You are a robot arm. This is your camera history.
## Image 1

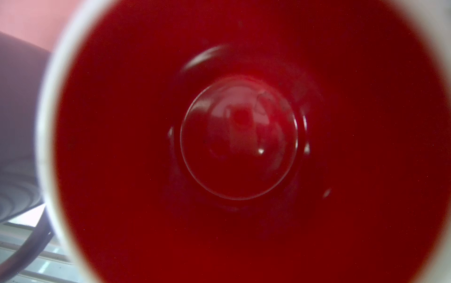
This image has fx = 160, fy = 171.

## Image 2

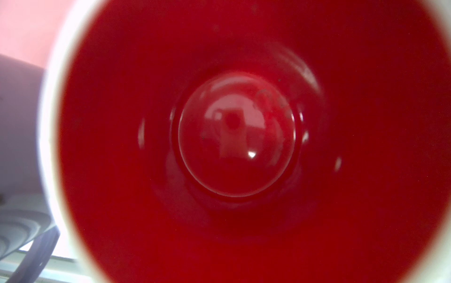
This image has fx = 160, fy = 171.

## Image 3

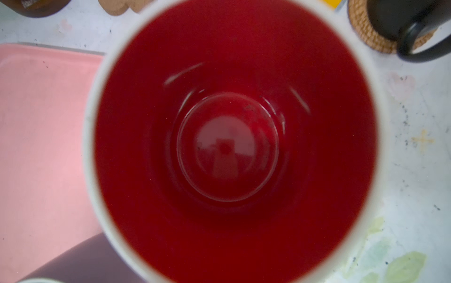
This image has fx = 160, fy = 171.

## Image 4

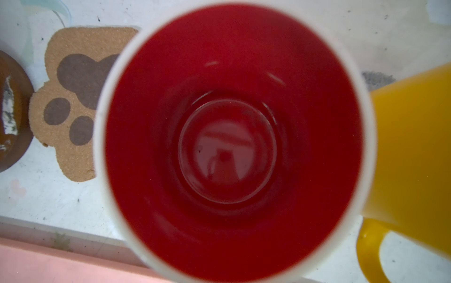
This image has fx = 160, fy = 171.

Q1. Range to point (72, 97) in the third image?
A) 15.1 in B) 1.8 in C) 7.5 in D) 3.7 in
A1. C)

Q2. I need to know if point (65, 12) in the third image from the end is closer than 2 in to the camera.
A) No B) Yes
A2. A)

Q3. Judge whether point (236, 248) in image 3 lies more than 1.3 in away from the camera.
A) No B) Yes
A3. B)

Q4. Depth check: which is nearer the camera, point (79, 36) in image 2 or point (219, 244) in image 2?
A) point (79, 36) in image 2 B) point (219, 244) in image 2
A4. A)

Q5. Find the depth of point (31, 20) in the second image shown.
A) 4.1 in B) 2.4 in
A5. A)

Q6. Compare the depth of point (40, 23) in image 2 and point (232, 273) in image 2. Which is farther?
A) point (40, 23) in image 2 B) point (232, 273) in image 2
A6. A)

